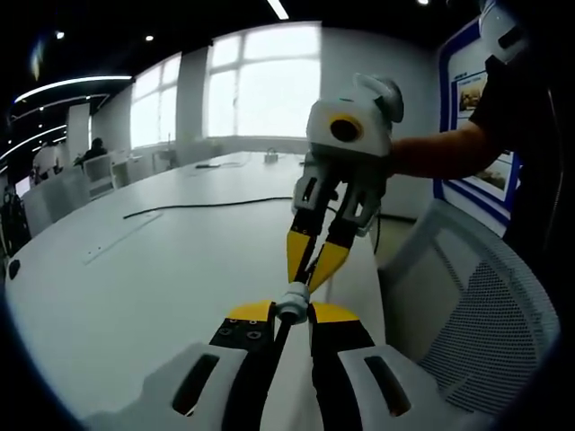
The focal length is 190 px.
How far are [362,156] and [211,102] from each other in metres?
3.075

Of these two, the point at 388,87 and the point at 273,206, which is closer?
the point at 388,87

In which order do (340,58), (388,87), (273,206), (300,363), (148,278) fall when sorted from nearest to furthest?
1. (388,87)
2. (300,363)
3. (148,278)
4. (273,206)
5. (340,58)

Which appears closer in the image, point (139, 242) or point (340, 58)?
point (139, 242)

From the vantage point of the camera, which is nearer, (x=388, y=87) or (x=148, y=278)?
(x=388, y=87)

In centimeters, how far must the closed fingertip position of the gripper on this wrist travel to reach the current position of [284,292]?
15.9

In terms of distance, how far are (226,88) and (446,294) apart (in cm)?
308.3

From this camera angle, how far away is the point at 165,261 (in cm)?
29.5

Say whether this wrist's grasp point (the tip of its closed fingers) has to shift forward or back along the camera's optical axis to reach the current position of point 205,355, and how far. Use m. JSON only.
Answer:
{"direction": "back", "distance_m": 0.065}

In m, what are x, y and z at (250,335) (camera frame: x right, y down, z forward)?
(-0.018, 0.051, 0.070)

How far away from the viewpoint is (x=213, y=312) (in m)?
0.218

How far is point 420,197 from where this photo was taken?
7.020ft

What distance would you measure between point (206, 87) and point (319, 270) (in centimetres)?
320.5

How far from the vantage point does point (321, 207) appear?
0.177 m

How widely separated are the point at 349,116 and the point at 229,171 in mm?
985

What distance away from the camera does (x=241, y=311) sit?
0.093 m

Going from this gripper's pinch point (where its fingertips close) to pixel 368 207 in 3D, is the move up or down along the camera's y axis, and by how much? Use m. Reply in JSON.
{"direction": "up", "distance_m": 0.067}

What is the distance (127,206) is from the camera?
51.0 centimetres

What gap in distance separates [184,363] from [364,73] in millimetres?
2589

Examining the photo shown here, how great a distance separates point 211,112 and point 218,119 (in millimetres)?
194

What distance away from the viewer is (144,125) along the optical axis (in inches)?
107.27

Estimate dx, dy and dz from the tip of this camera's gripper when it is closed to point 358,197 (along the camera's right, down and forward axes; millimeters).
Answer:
(57, -76, 48)

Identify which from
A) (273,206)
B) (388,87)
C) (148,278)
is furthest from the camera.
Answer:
(273,206)

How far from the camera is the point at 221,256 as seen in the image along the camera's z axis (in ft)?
1.091

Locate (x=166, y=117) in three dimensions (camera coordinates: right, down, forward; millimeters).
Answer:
(-2269, -1832, 2573)

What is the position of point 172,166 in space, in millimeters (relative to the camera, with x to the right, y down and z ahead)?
(-1949, -836, 2607)

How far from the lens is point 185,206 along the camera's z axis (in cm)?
53.4
